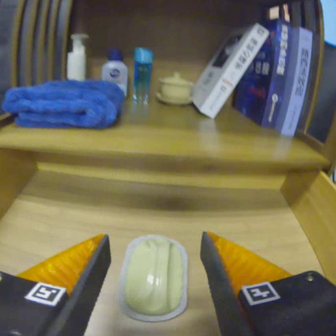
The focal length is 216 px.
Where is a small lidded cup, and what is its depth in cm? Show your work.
Pixel: (175, 88)
Opposite edges: (159, 87), (192, 89)
Apparent size = √((192 − 159)² + (89 − 87)²) = 33 px
True size ≈ 7.2 cm
Depth = focal length × true size / apparent size = 216 × 7.2 / 33 = 47.1 cm
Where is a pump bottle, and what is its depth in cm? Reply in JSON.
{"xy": [75, 58], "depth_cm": 43.1}
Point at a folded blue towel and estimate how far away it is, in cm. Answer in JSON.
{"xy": [63, 102], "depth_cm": 27.3}
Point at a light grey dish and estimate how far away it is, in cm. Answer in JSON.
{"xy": [154, 276], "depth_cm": 20.5}
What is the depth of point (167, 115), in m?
0.41
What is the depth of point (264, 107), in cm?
38.4
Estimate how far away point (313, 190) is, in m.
0.29
